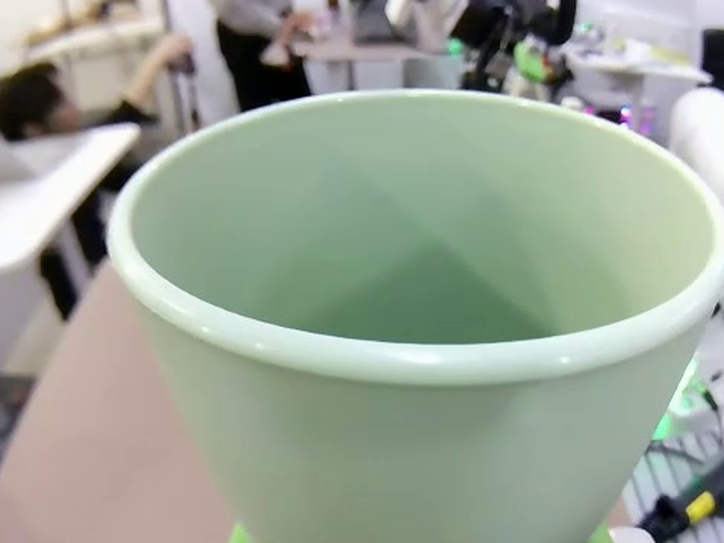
How far away from the viewer does the point at (686, 152) sit? No need to be exact.
Answer:
536 mm
How far away from the viewer does the point at (686, 14) sit? No need to be exact.
Answer:
1555 mm
How far away from the viewer does the point at (117, 375) sit? No need to be exact.
Answer:
560 mm
How far away from the viewer does the point at (708, 498) sit? No need to be exact.
Answer:
506 mm
How far away from the viewer does the point at (487, 227) sit? No need to be exact.
Answer:
116 mm
